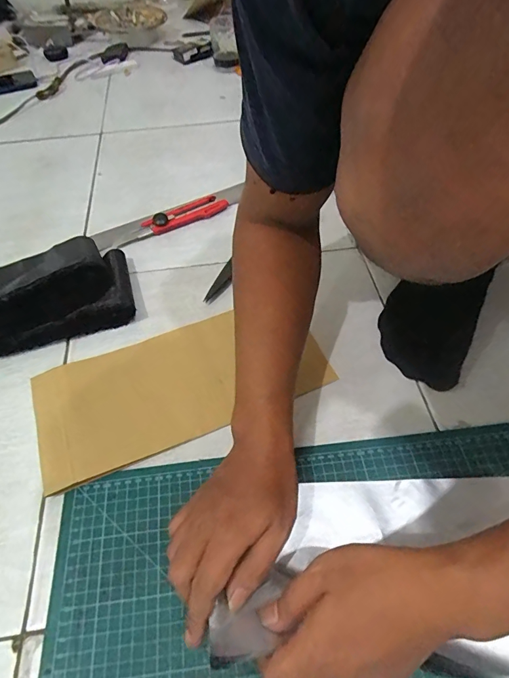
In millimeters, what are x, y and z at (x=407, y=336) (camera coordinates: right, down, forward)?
(182, -3, 465)

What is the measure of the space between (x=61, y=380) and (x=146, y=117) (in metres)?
0.618

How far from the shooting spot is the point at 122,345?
1.524 ft

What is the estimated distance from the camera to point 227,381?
1.463ft

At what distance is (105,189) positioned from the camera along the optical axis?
0.650m

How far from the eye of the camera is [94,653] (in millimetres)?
299

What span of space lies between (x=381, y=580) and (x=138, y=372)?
12.03 inches

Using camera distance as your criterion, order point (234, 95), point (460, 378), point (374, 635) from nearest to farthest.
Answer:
point (374, 635)
point (460, 378)
point (234, 95)

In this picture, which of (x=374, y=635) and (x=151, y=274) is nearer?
(x=374, y=635)

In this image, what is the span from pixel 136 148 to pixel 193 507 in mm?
659

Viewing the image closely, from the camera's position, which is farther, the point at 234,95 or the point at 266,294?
the point at 234,95

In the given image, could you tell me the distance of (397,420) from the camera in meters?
0.412

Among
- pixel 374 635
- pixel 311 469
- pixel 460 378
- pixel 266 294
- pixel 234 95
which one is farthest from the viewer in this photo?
pixel 234 95

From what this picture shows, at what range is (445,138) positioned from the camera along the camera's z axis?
0.468 ft

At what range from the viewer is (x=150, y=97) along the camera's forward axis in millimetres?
841

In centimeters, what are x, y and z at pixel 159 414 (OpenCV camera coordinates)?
(-10.2, 8.1, 41.1)

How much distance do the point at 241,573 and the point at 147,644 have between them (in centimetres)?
10.1

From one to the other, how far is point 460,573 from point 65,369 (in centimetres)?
40.6

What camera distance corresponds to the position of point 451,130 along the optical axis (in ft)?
0.462

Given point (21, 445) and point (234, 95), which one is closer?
point (21, 445)

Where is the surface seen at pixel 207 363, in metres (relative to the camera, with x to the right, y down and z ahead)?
(-0.055, 0.029, 0.451)

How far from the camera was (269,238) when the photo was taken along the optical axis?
0.341m

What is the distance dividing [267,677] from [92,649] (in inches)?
5.90
